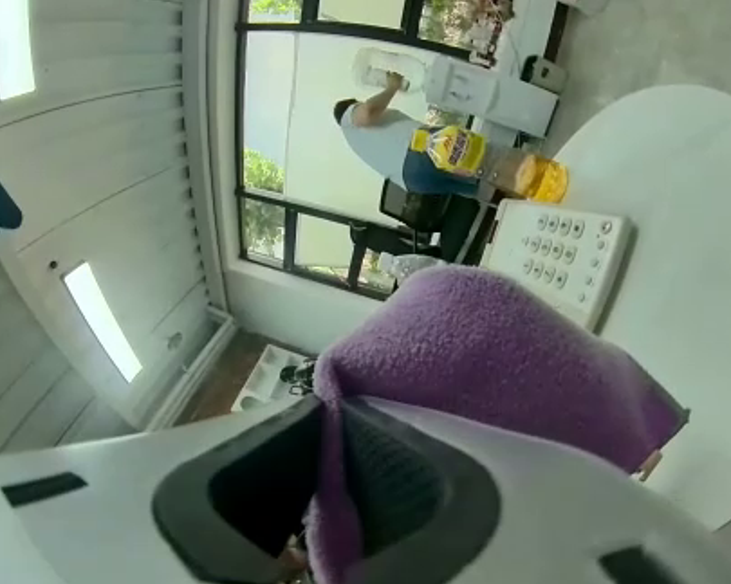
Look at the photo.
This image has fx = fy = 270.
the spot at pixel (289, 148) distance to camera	2.43m
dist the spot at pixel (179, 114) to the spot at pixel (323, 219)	1.79m
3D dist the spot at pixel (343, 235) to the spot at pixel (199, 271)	1.90m
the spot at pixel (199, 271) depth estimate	3.05m
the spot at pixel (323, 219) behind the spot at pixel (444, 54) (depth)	1.17m
